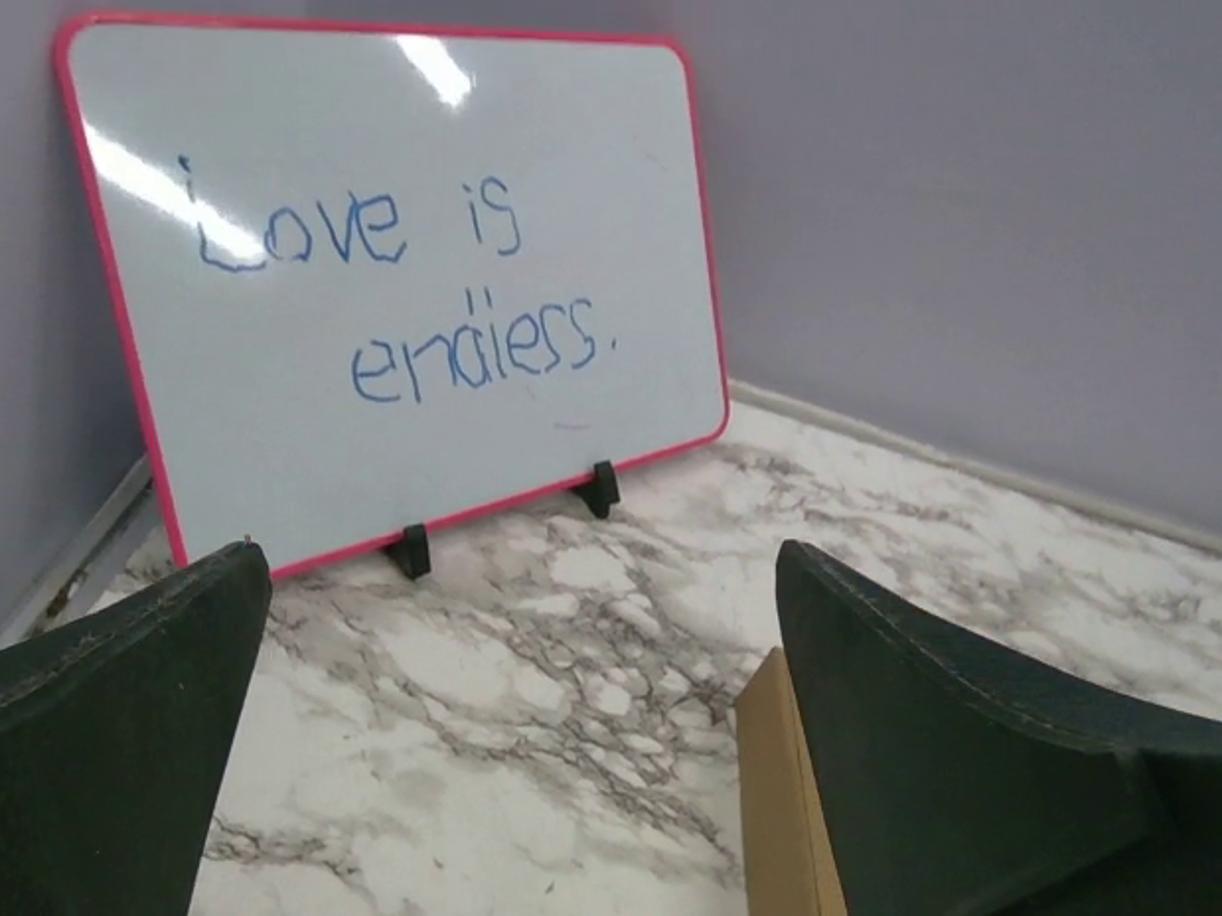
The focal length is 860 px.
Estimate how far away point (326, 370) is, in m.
0.491
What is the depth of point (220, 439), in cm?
45.9
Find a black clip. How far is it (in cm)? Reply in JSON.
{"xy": [409, 551], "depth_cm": 51.5}
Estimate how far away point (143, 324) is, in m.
0.433
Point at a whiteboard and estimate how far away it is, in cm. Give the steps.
Pixel: (397, 204)
Opposite edges: (363, 27), (476, 512)
Apparent size = √((476 - 363)² + (512 - 27)²) = 498 px
Physical size ≈ 29.5 cm
Depth = focal length · physical size / apparent size = 860 · 29.5 / 498 = 50.9 cm
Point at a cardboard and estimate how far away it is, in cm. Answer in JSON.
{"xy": [800, 865], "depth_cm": 40.3}
